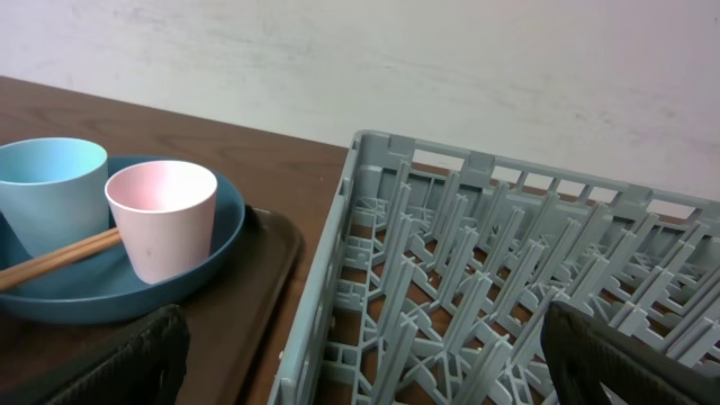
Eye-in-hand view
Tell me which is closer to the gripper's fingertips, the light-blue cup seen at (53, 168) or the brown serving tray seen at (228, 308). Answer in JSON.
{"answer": "brown serving tray"}
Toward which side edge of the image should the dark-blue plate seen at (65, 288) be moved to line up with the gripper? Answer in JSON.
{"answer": "right"}
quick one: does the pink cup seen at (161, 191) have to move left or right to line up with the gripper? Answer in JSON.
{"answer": "right"}
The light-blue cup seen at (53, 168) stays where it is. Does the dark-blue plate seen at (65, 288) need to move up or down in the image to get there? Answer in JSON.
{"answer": "up"}
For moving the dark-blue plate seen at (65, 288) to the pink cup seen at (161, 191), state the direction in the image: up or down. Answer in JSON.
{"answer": "up"}
